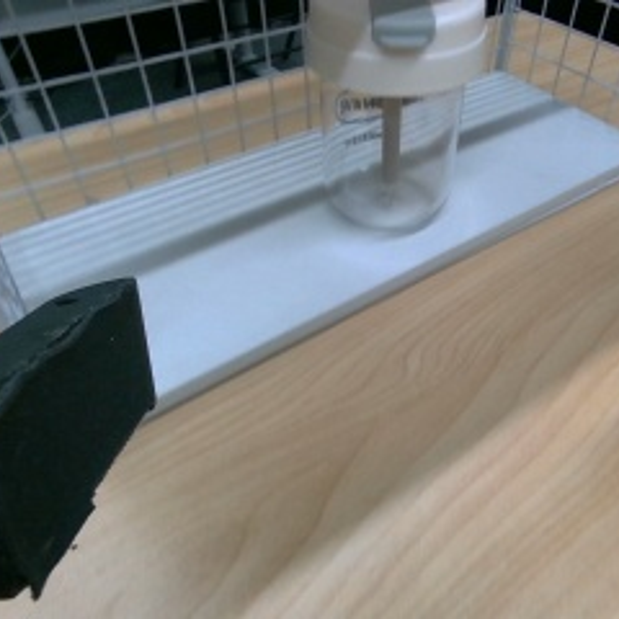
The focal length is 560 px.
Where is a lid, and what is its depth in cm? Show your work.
Position in the image: (398, 47)
Endpoints: (308, 47), (483, 47)
Apparent span = 483 - 308 = 175 px
True span ≈ 7.7 cm
Depth = focal length · true span / apparent span = 560 · 7.7 / 175 = 24.6 cm
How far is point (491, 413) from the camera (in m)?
0.251
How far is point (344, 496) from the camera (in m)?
0.221
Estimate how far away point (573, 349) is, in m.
0.279
